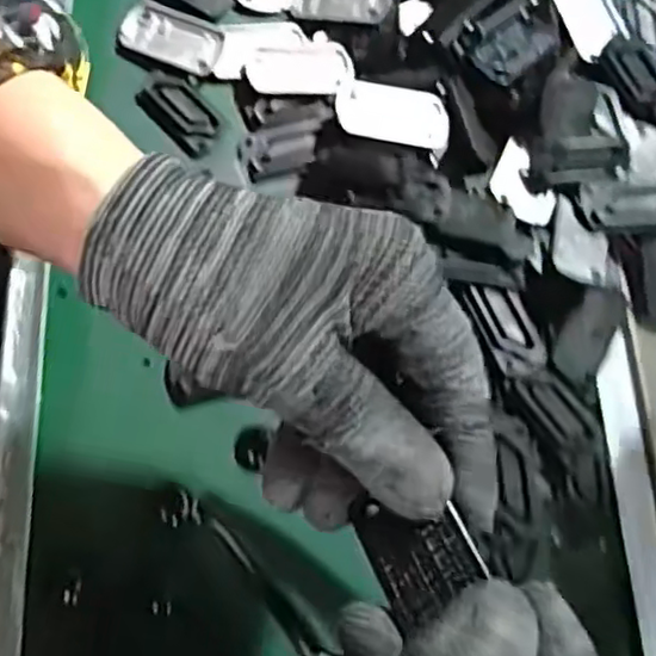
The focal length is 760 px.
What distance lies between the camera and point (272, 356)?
20.3 centimetres

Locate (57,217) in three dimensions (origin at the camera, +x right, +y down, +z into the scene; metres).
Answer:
(-0.078, -0.033, 0.213)

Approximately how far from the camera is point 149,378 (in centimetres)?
33.6

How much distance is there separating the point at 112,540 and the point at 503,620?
0.177 metres

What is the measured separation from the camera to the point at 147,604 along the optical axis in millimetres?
317

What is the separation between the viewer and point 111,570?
31.9 cm

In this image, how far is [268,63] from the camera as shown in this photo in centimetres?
36.9

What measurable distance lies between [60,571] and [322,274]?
7.32 inches

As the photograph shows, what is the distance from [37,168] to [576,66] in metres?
0.275

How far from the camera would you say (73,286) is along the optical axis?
0.334m

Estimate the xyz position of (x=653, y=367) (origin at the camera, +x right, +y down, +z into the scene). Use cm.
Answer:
(15.0, 1.4, 37.6)

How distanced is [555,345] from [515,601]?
17.3 cm

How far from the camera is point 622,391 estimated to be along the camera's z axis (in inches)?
14.63

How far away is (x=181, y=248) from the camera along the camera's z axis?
19.8 centimetres

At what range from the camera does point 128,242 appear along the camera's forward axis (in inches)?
7.74

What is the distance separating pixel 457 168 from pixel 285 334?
0.192 meters

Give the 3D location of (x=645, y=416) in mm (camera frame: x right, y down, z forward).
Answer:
(144, 36, 373)

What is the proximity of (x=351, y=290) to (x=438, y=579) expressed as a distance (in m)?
0.080
